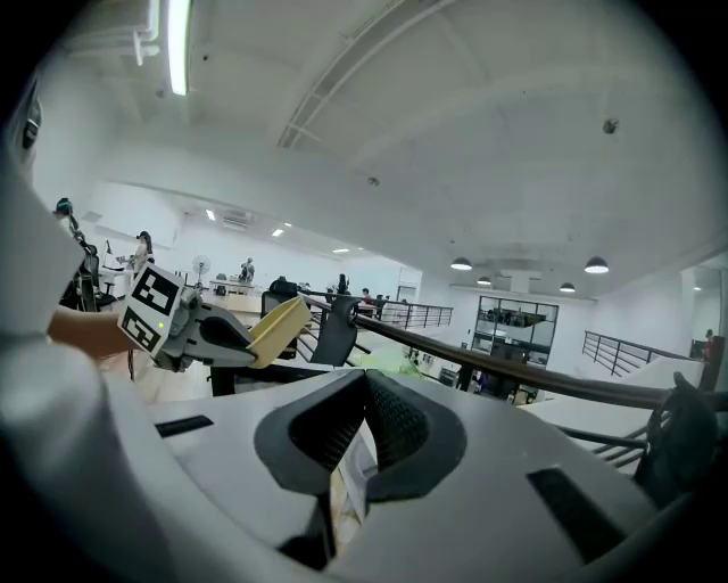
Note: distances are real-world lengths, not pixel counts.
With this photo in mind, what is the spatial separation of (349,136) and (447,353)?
3.198m

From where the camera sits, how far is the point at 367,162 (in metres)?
2.838

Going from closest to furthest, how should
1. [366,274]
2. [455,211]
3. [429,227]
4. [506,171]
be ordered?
[506,171], [455,211], [429,227], [366,274]

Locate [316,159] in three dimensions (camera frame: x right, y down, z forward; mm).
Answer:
(-932, -2445, 2803)

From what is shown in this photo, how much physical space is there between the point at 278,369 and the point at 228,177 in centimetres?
335.6

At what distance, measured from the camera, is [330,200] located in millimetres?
3243

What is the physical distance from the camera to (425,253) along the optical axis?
5.226m

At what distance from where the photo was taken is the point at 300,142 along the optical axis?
240.2 centimetres

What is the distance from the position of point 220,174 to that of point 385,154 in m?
2.824

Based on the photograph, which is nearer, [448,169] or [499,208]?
[448,169]

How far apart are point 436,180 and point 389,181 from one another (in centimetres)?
96.6

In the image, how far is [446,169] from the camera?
2.552m

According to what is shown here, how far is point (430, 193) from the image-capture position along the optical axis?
3.327m

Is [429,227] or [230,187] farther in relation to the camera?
[429,227]

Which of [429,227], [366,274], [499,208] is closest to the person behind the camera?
[499,208]

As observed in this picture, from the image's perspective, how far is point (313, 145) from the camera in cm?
247.9

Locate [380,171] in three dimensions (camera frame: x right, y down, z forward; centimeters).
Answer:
(30.1, -229.3, 302.6)

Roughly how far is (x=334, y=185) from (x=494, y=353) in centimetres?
859.8

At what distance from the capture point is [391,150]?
2.453 metres

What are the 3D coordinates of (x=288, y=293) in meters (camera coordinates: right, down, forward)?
(-0.923, 0.073, 1.960)

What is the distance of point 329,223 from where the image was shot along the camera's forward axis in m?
3.385

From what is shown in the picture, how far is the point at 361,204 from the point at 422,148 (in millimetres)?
1741

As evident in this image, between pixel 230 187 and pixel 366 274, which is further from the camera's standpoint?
pixel 366 274
